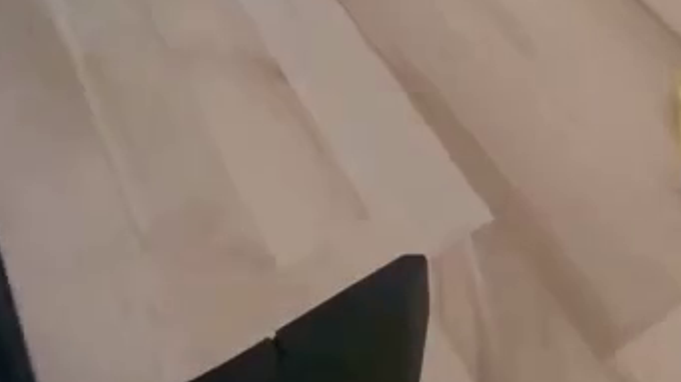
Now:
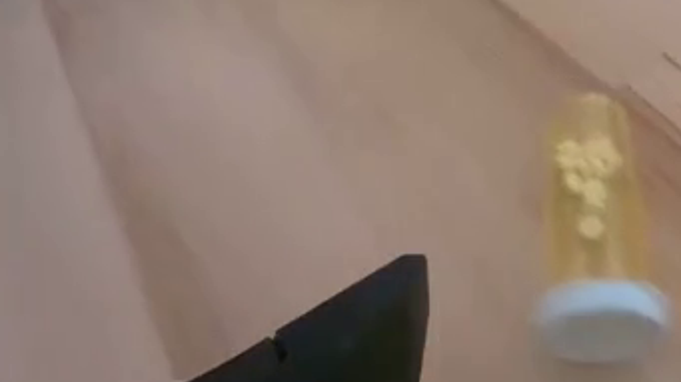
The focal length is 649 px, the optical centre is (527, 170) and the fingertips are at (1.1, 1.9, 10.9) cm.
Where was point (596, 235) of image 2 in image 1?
out of view
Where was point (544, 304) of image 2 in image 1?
out of view
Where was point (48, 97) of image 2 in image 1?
[336, 23]
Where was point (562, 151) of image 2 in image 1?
out of view
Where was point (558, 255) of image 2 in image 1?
out of view
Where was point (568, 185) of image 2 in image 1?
out of view
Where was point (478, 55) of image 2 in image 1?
[622, 26]
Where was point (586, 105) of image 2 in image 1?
out of view
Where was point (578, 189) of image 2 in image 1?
out of view
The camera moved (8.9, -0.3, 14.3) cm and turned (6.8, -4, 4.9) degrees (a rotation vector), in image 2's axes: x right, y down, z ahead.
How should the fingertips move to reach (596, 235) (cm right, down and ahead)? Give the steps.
Same point in image 1: out of view, so can't triangulate
Depth by eye ~ 15.4 cm
Right of the camera = (x - centre x) * depth / focal length = (596 - 527) * 15.4 / 649 = 1.6 cm
Down from the camera = (y - centre y) * depth / focal length = (235 - 170) * 15.4 / 649 = 1.5 cm
From the fingertips = (right, down, depth) - fingertips = (1.6, 1.5, 15.4) - (1.1, 1.9, 10.9) = (0.5, -0.4, 4.5) cm
Is that point where the fingertips would close? no
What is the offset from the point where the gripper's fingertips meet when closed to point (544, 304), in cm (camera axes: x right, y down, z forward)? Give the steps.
Same point in image 1: out of view, so can't triangulate
Depth by eye ~ 15.9 cm
Right of the camera = (x - centre x) * depth / focal length = (544 - 527) * 15.9 / 649 = 0.4 cm
Down from the camera = (y - centre y) * depth / focal length = (304 - 170) * 15.9 / 649 = 3.3 cm
From the fingertips = (right, down, depth) - fingertips = (0.4, 3.3, 15.9) - (1.1, 1.9, 10.9) = (-0.7, 1.4, 5.0) cm
Is that point where the fingertips would close? no
